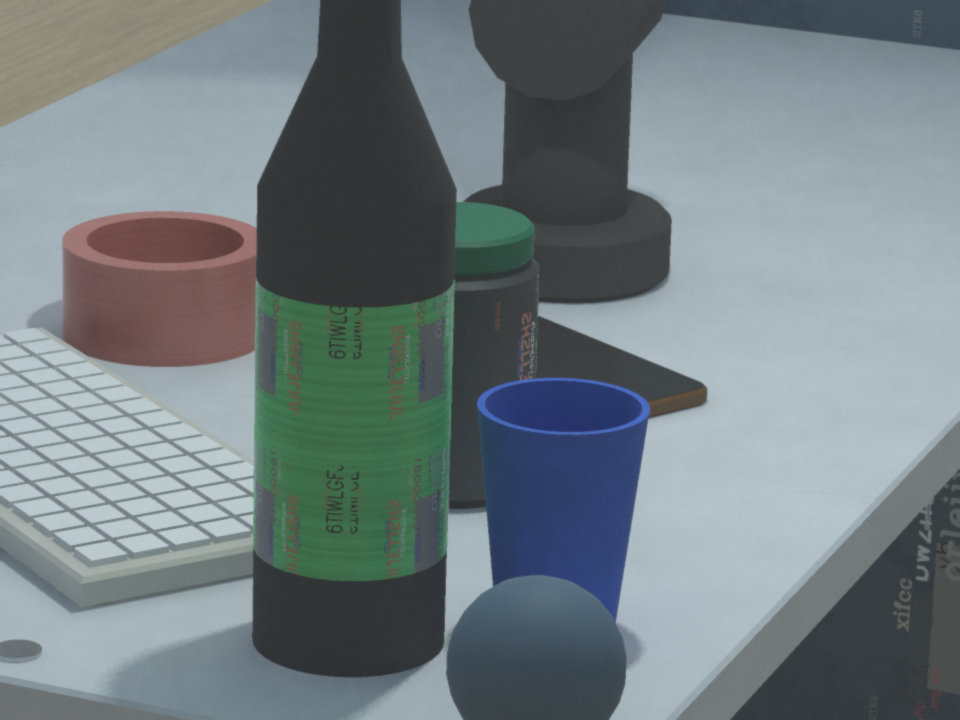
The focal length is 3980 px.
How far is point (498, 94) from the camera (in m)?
2.388
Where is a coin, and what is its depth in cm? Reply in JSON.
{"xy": [19, 651], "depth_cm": 154.7}
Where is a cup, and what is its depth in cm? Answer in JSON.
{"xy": [562, 480], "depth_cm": 153.9}
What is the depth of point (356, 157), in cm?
148.0
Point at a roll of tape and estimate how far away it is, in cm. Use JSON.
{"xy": [160, 288], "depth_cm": 187.3}
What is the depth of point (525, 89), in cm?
197.3
